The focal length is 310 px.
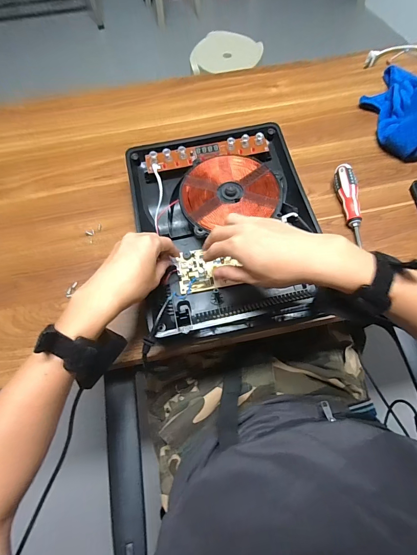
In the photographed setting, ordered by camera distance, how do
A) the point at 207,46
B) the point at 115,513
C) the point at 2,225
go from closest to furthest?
the point at 115,513
the point at 2,225
the point at 207,46

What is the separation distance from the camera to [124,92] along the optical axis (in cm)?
72.3

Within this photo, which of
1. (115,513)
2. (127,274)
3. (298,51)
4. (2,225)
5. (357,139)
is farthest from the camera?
(298,51)

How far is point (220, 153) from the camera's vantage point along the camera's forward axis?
1.785ft

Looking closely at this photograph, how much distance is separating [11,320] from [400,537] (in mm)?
548

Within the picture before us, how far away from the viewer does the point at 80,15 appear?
211.4 centimetres

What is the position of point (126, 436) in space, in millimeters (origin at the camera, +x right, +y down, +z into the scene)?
(-132, 257, 501)

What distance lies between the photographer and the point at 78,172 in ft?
2.017

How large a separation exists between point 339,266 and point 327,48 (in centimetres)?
225.1

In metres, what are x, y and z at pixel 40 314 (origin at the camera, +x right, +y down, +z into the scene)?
(-0.259, 0.059, 0.498)

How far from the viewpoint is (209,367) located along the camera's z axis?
59.8 centimetres

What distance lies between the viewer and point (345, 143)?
2.006 feet

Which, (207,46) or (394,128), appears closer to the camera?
(394,128)

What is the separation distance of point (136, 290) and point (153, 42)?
2518 millimetres

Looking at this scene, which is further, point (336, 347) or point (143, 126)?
point (143, 126)

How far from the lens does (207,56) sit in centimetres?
121.1

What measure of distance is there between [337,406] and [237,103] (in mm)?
648

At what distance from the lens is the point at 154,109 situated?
2.256 ft

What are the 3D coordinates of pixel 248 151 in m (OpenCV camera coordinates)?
(0.070, -0.215, 0.543)

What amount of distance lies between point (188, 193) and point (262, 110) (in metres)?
0.314

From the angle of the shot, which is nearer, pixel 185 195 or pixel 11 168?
pixel 185 195

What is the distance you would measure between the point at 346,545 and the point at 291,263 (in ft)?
0.815

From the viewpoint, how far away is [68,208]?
574mm
